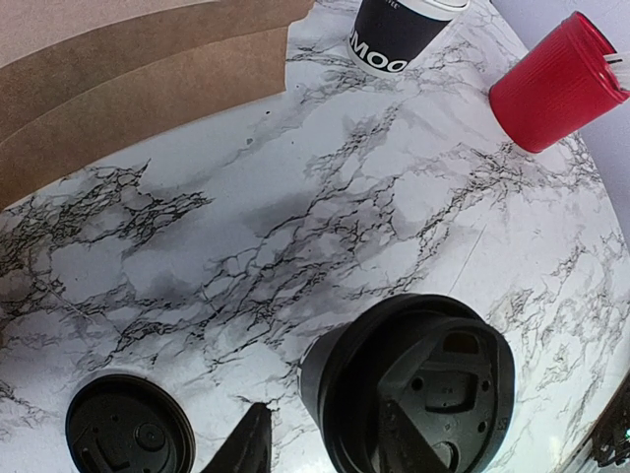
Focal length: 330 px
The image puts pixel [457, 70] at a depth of 34 cm.
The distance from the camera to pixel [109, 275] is 19 cm.
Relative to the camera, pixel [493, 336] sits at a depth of 11 cm.
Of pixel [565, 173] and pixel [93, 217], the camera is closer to pixel [93, 217].
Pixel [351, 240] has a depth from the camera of 24 cm.
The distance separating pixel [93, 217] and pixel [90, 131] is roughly 6 cm.
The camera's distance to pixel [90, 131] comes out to 18 cm.
